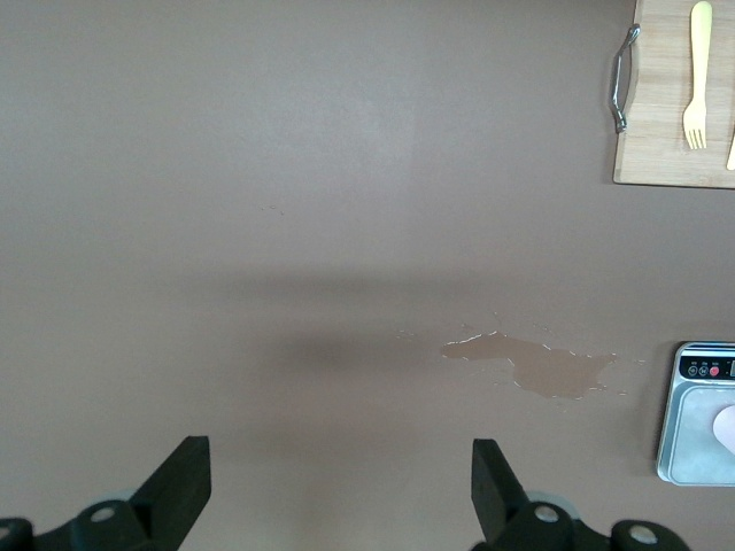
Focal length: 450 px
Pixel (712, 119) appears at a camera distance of 0.525 meters.
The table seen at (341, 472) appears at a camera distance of 0.614 meters.
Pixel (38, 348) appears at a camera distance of 0.566 meters.
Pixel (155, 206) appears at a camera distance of 0.536 meters.
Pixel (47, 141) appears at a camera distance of 0.517 meters.
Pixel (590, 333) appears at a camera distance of 0.585 meters.
